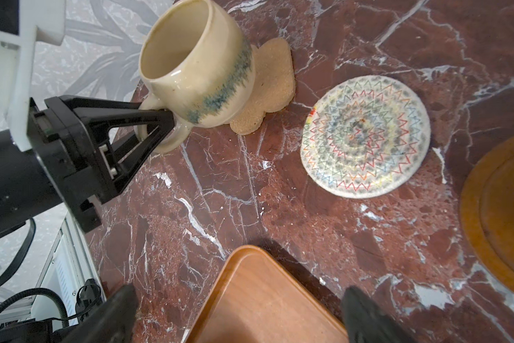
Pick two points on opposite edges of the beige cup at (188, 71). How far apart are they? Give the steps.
Real size ≈ 11.2 cm
Endpoints: (162, 15), (215, 125)
Size in pixels = √((215 - 162)² + (125 - 15)²) = 122 px
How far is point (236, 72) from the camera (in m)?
0.200
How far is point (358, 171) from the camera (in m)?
0.209
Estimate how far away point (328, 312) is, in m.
0.198
